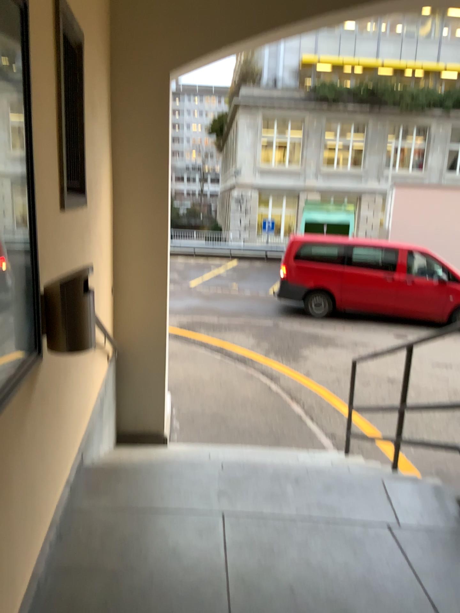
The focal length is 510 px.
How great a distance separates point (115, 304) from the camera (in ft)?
14.6

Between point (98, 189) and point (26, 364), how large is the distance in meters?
1.89

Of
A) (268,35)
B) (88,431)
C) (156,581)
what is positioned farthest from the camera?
(268,35)

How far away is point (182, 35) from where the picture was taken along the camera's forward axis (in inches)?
159

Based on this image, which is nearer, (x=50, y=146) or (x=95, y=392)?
(x=50, y=146)

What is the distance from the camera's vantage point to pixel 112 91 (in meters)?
4.08

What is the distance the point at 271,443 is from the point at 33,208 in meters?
3.47

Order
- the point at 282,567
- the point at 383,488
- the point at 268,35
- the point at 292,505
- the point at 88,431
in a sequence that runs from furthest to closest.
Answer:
the point at 268,35 → the point at 88,431 → the point at 383,488 → the point at 292,505 → the point at 282,567

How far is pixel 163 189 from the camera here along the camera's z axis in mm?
4234

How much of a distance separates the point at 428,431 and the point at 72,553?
6.83 ft

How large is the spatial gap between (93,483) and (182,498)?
1.60ft

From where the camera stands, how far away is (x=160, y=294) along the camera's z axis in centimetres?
445

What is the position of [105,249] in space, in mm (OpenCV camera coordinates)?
(-872, -358, 3570)

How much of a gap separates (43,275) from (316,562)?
1583mm

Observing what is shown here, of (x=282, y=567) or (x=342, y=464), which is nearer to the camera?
(x=282, y=567)

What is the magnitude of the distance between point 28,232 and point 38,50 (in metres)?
0.76

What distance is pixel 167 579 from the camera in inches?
74.1

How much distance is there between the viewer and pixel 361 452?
3.56 metres

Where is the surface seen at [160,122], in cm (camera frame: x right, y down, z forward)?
(-56, -144, 411)

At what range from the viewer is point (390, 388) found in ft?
12.0

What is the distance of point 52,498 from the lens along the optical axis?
209 cm

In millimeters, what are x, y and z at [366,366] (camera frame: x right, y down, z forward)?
(1089, 528, 4008)

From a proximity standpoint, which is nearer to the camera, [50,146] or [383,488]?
[50,146]
